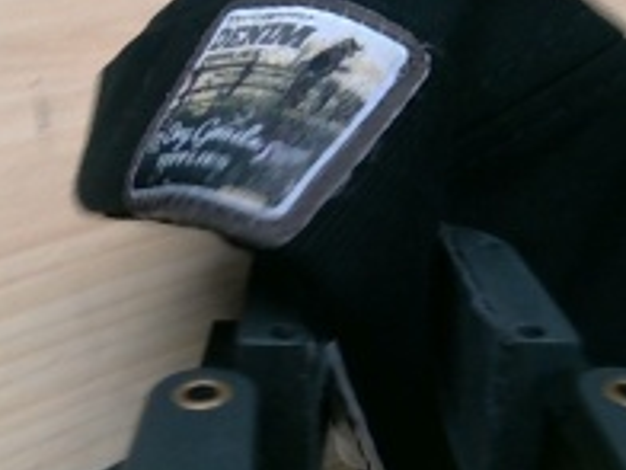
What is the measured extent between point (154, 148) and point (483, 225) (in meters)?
0.062

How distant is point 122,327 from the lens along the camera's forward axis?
0.656 ft

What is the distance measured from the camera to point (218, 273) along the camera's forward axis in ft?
0.702

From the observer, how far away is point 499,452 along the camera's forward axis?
0.260 feet

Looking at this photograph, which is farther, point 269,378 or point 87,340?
point 87,340

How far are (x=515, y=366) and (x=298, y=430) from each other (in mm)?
26

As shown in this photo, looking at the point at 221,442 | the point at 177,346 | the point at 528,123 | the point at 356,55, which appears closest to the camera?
the point at 221,442

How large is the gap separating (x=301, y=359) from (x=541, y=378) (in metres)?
0.027

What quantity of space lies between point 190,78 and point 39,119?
0.559 feet

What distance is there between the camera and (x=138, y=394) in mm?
188

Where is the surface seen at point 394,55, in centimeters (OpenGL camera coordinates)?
(1.1, 2.4, -9.4)

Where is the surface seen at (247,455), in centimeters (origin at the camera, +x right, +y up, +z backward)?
(-0.6, -2.0, -6.2)

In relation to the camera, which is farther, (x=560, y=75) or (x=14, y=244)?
(x=14, y=244)

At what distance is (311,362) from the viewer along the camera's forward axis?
0.263ft

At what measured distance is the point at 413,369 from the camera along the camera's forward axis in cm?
10.0

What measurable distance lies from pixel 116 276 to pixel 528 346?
0.158 m

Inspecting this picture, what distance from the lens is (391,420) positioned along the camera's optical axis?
10.1cm

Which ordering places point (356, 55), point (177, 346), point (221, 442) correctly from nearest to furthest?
1. point (221, 442)
2. point (356, 55)
3. point (177, 346)

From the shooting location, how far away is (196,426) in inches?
2.60

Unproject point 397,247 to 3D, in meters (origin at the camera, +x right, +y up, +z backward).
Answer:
(0.011, -0.002, -0.095)

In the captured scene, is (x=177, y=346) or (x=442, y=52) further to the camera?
(x=177, y=346)

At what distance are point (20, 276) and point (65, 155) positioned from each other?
0.171 ft

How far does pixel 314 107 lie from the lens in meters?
0.093
